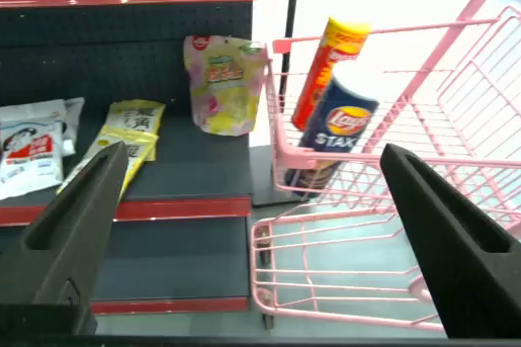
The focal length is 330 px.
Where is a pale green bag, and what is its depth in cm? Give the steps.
Position in the image: (224, 84)
Endpoints: (226, 36), (226, 135)
Apparent span = 135 − 36 = 99 px
Physical span ≈ 20.4 cm
Distance from the camera = focal length × physical span / apparent span = 330 × 20.4 / 99 = 68.0 cm
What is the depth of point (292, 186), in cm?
49.1
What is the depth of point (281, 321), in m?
0.991
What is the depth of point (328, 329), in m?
0.982
